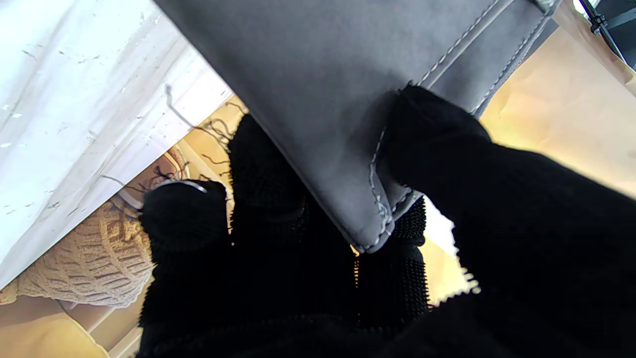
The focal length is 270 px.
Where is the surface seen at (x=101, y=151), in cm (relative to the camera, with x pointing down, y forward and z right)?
(-3.1, 30.7, -24.5)

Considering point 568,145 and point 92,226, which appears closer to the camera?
point 92,226

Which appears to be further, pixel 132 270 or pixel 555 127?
pixel 555 127

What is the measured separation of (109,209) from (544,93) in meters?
1.051

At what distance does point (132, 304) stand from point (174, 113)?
1.039 ft

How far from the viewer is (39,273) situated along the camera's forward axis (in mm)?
426

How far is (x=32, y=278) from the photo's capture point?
16.67 inches

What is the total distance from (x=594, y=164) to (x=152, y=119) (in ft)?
3.569

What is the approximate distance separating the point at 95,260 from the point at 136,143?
228mm

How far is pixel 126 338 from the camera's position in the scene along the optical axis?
1.408 ft

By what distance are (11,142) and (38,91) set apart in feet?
0.174

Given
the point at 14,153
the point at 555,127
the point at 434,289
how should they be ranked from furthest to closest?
the point at 555,127, the point at 434,289, the point at 14,153

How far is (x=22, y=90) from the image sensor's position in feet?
0.540

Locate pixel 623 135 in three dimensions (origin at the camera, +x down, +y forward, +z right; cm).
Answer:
(-12.9, 79.5, 92.2)

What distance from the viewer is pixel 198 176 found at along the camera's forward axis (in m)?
0.491

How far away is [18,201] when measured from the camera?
25.6cm

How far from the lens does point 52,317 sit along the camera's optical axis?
1.374 ft

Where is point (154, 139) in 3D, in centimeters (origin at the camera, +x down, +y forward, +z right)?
(-5.8, 40.1, -24.0)

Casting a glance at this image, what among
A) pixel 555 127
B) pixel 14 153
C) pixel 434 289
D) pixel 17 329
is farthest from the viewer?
pixel 555 127

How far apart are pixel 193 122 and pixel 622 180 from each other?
3.857 feet

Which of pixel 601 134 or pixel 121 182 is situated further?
pixel 601 134

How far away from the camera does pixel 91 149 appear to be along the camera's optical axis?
286 millimetres

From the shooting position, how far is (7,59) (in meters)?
0.142
